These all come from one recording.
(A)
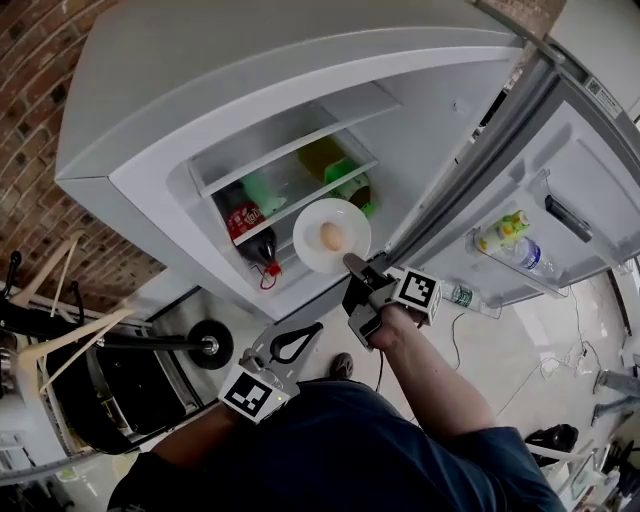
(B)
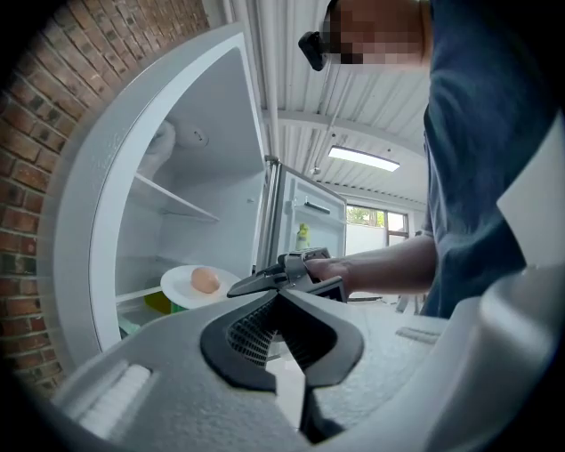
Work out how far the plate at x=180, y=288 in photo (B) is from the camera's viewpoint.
Roughly 17.9 cm
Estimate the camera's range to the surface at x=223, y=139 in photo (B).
Roughly 33.8 cm
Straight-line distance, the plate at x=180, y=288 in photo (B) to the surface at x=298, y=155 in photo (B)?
Roughly 305.0 cm
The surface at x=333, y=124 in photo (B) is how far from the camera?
Roughly 154.5 cm
